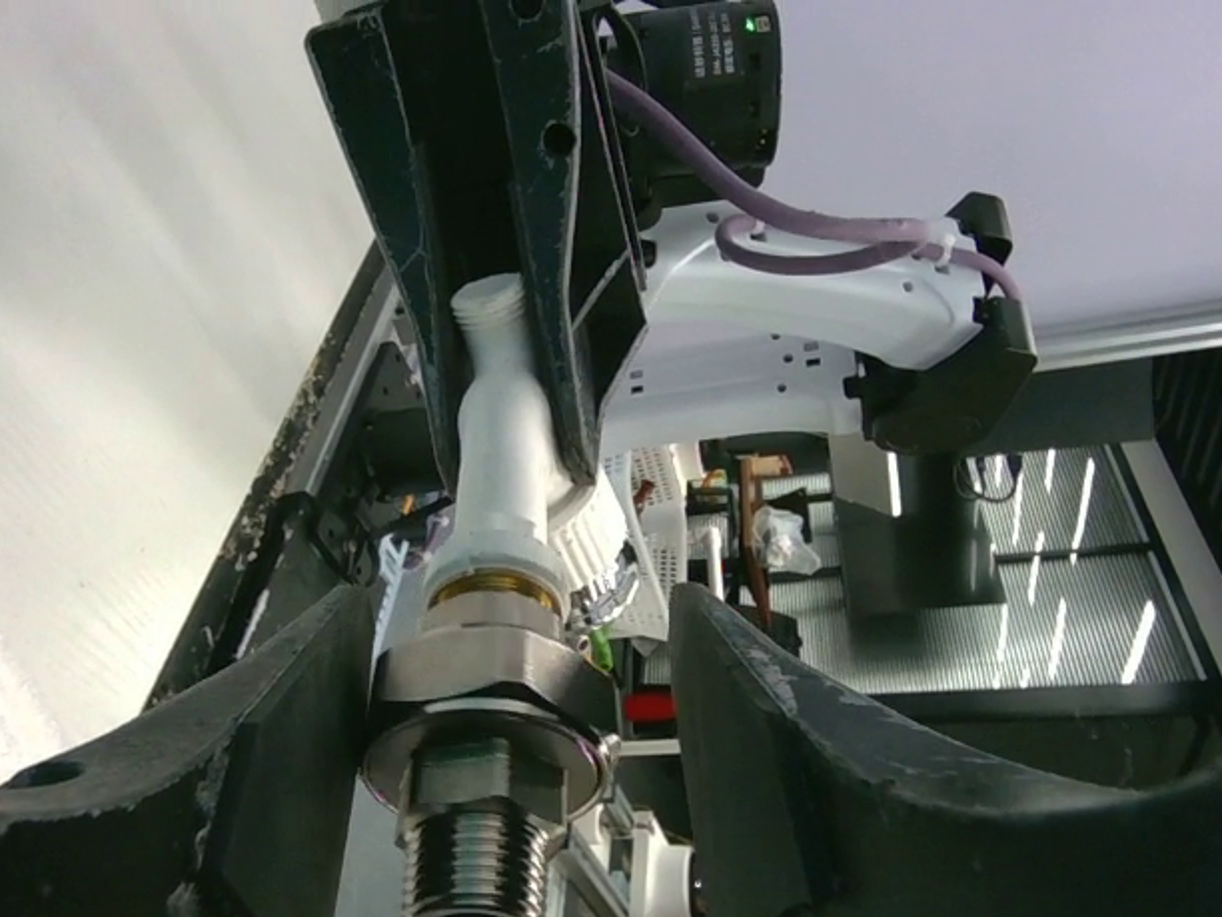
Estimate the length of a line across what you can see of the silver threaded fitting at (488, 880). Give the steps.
True span ≈ 1.9 cm
Endpoints: (406, 880), (546, 880)
Span in the image = 546 - 406 = 140 px
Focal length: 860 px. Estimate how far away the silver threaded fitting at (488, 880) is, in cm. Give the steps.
Distance from the camera = focal length · true span / span in the image = 860 · 1.9 / 140 = 11.7 cm
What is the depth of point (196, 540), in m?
0.46
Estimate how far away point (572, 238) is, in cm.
22.8
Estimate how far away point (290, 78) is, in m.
0.60
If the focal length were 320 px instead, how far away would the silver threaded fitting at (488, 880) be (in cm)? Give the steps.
Distance from the camera = focal length · true span / span in the image = 320 · 1.9 / 140 = 4.3 cm
